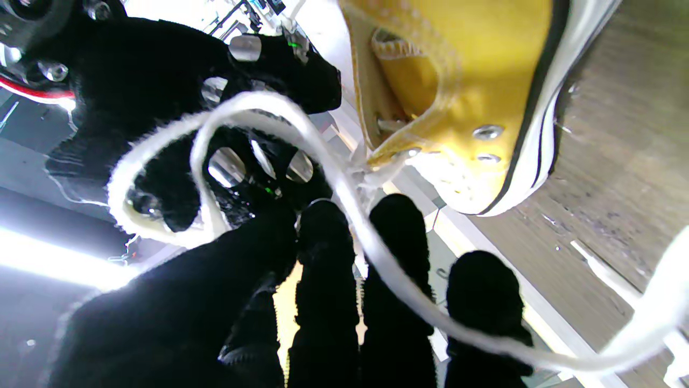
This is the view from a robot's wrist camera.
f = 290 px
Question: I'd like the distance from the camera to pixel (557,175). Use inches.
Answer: Approx. 6 inches

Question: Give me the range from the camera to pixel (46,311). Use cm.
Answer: Approx. 234 centimeters

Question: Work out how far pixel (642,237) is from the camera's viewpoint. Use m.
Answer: Approx. 0.13 meters

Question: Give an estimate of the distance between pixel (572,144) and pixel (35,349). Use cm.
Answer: Approx. 344 centimeters

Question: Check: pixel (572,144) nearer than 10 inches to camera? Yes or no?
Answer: Yes

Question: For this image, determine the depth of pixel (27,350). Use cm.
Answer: Approx. 222 centimeters

